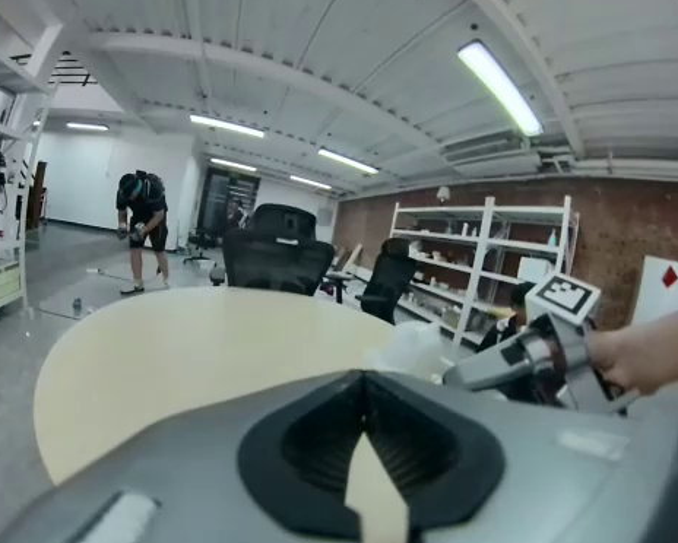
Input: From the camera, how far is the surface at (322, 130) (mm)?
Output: 3326mm
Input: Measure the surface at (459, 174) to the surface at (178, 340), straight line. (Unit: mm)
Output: 4226mm
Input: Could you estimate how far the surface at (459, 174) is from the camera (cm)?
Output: 331.9cm
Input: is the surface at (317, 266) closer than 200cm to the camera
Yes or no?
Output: yes
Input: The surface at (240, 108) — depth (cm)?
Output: 286.9cm
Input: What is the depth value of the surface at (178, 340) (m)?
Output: 0.439m
